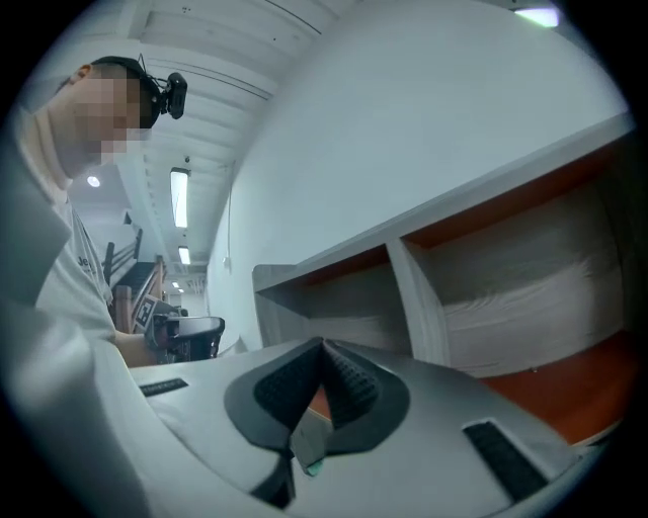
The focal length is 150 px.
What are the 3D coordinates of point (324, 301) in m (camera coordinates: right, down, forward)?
(0.001, 0.094, 0.331)

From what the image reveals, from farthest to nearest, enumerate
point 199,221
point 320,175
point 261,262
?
point 199,221, point 261,262, point 320,175

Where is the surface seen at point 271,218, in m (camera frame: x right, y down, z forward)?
(-0.208, -0.166, 0.578)

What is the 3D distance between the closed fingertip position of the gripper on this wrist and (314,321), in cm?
26.6

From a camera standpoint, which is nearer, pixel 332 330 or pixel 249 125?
pixel 332 330

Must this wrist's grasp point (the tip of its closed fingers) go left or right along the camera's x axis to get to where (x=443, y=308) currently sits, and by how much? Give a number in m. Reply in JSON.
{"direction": "right", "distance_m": 0.173}

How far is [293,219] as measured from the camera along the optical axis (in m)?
0.47

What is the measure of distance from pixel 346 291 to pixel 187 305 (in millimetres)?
7946

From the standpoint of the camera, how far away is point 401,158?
22.9 centimetres

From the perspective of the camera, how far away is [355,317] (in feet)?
0.90

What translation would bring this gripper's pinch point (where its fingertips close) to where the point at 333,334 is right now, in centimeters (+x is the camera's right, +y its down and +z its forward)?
(2.8, 10.9, 20.4)

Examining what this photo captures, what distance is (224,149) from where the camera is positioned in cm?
124.2

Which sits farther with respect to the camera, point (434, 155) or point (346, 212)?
point (346, 212)

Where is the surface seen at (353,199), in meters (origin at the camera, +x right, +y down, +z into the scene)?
(0.063, -0.126, 0.306)

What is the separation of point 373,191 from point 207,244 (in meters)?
3.92

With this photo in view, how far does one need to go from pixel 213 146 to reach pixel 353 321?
1.98m

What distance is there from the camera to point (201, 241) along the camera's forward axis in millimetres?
2845

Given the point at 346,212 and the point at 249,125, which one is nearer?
the point at 346,212

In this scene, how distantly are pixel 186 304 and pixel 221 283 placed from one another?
6249 mm

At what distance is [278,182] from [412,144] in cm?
48.5

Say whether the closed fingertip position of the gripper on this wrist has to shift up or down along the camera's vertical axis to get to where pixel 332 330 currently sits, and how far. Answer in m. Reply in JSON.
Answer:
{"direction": "down", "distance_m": 0.100}

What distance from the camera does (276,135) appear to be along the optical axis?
0.61 m

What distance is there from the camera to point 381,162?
0.26 meters

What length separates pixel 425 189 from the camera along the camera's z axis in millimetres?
205

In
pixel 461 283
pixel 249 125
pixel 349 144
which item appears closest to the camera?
pixel 461 283

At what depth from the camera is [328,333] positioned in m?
0.32

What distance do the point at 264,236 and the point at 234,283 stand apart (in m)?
0.64
